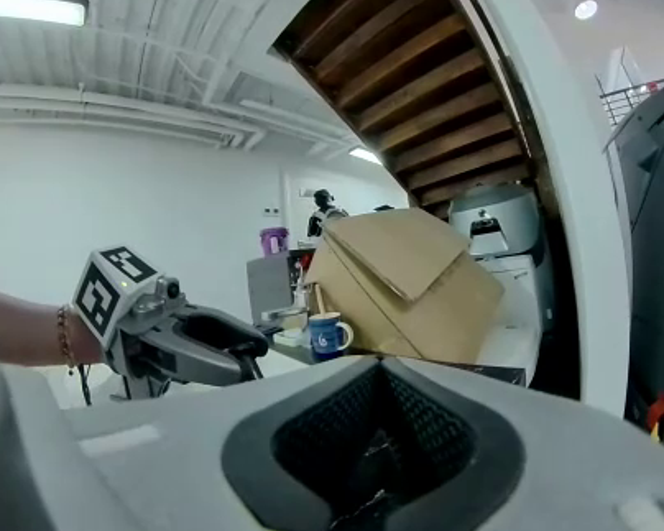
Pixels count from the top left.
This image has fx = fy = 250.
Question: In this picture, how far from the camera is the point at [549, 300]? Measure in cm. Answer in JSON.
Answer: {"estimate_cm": 96.3}

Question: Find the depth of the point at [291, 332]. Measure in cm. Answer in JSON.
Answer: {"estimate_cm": 72.7}

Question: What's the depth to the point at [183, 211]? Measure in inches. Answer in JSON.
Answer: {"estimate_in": 93.4}

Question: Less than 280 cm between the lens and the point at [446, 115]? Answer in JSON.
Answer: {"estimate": true}

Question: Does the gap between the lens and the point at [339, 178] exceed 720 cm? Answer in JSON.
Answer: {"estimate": false}

